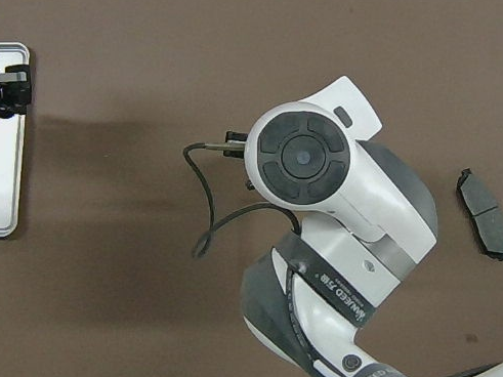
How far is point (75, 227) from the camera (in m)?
0.858
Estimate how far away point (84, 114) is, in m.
0.884
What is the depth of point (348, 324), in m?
0.562
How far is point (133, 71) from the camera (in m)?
0.890
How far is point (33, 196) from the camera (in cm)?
85.8
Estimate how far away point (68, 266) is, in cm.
85.3
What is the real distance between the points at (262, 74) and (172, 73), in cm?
11.4
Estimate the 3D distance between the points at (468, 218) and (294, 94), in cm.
26.7
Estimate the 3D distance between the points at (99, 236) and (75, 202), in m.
0.051
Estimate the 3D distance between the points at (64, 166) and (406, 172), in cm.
49.1
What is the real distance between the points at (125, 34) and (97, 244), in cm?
26.6
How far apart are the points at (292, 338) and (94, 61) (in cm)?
51.4
